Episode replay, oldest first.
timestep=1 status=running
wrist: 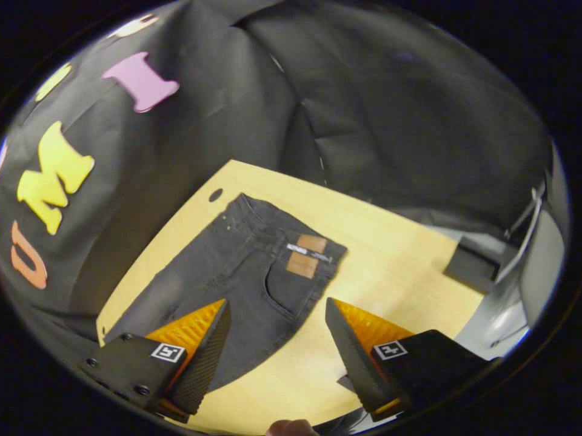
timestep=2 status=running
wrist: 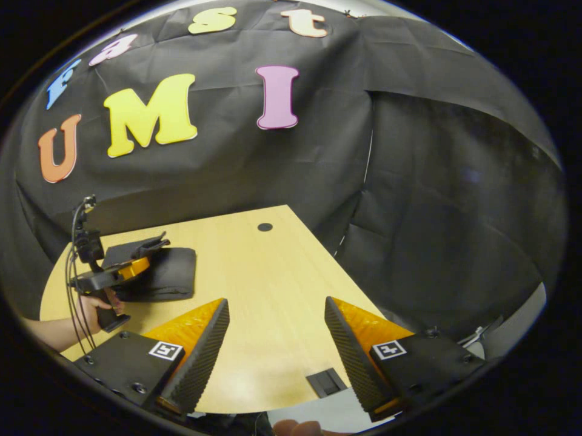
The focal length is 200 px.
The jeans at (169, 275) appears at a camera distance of 41.1 centimeters.
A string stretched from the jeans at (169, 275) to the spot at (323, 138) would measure 78.5 centimeters.
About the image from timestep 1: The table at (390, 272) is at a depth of 19.8 centimeters.
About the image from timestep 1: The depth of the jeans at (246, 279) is 28.9 centimeters.
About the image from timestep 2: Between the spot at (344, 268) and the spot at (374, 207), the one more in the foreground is the spot at (374, 207).
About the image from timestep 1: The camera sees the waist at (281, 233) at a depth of 30.6 centimeters.
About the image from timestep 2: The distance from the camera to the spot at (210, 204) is 72.1 centimeters.
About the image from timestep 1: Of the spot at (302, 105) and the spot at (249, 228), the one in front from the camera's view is the spot at (249, 228).
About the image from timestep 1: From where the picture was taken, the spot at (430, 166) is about 64.0 centimeters away.
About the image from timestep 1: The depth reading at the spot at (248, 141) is 65.4 centimeters.
